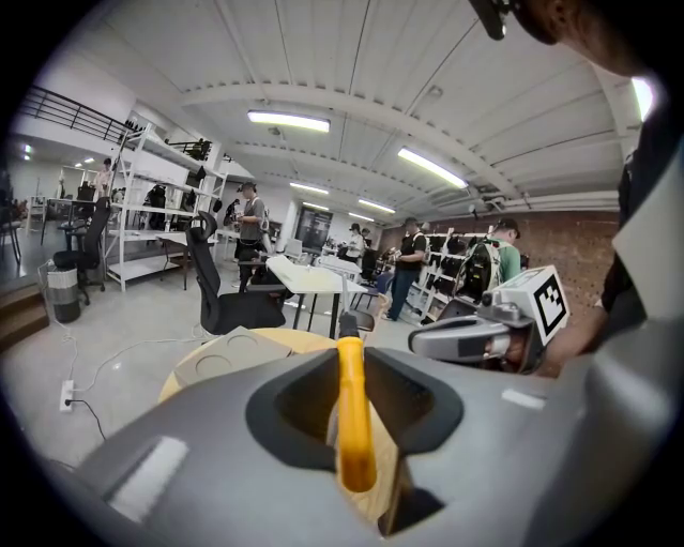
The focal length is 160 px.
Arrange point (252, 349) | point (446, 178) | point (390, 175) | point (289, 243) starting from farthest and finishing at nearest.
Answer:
1. point (289, 243)
2. point (390, 175)
3. point (446, 178)
4. point (252, 349)

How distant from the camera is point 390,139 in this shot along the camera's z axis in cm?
209.0

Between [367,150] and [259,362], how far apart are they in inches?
136.27

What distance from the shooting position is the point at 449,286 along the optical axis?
8.984 ft

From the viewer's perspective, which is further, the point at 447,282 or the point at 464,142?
the point at 447,282

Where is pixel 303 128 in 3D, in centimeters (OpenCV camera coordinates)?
(-69.3, -258.0, 227.6)

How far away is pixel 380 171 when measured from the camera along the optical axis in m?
3.294

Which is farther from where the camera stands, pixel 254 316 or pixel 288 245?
pixel 288 245

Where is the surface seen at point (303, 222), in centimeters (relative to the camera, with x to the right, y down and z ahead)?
(-128.6, -171.6, 518.6)

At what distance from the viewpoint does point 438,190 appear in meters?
3.048

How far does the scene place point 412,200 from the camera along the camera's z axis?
4.095 meters

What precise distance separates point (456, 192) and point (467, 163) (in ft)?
4.079

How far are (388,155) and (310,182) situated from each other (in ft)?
9.724

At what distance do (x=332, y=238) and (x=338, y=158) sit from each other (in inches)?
97.45

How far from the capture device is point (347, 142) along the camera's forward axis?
249.9cm

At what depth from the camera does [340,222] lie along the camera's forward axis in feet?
16.829

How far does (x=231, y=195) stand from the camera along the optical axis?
4964mm
